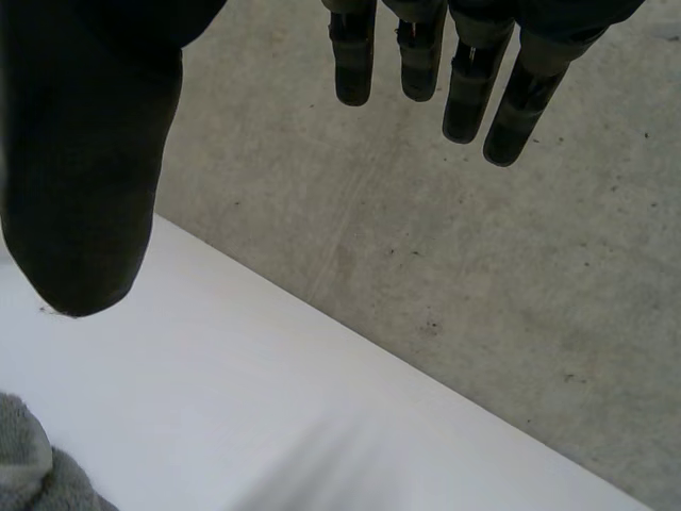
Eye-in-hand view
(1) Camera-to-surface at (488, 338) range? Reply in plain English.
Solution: The camera is 64.0 centimetres from the surface at (488, 338).
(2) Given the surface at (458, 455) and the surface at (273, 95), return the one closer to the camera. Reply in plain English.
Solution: The surface at (458, 455).
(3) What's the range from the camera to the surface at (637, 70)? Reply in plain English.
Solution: Maybe 54.9 centimetres.
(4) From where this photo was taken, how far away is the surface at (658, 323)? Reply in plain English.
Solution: 55.6 centimetres, roughly.
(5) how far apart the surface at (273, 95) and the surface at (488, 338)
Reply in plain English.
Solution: I'd say 55.2 centimetres.
